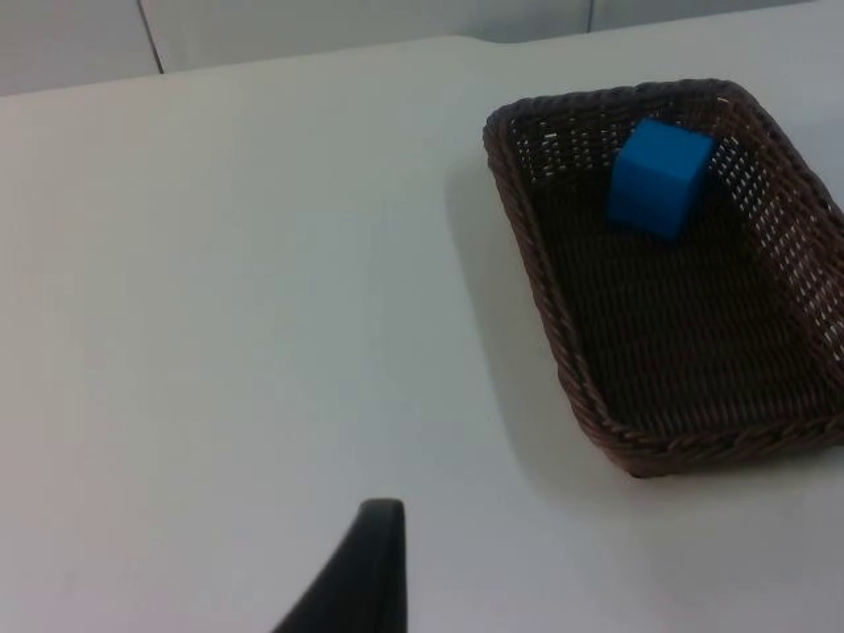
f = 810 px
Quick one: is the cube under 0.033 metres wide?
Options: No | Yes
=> No
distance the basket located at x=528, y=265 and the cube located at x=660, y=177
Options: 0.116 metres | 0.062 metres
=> 0.116 metres
